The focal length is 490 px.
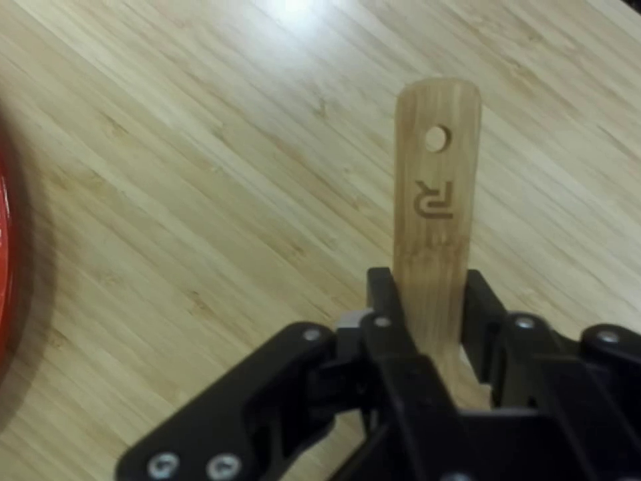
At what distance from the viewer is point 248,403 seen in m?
0.10

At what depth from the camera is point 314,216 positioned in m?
0.22

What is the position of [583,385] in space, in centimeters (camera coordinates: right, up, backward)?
(5.1, -2.8, -9.3)

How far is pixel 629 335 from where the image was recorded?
11.6cm

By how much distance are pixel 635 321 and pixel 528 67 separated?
0.384 ft

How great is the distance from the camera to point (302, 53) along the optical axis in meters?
0.21

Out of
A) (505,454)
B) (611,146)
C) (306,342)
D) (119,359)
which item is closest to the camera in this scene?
(505,454)

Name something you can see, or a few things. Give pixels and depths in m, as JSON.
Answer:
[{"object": "wooden spatula", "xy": [436, 174], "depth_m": 0.143}]

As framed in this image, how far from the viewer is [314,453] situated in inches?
8.79

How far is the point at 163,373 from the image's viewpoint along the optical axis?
9.05 inches

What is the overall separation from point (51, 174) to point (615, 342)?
0.762ft

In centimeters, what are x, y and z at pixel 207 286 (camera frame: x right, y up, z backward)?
(-5.1, -2.1, -22.5)

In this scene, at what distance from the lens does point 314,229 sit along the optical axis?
21.8 cm

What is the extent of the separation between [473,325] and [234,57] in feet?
0.50

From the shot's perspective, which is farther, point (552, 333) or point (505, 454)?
point (552, 333)

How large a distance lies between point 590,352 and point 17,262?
0.24 m

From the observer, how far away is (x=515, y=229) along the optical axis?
20.8 centimetres

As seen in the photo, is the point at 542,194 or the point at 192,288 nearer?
the point at 542,194
